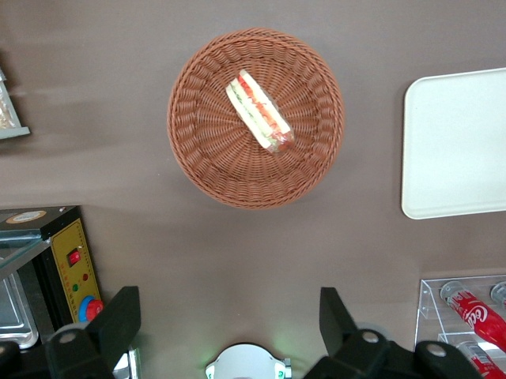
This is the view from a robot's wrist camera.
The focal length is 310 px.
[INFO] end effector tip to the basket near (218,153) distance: 42.5 centimetres
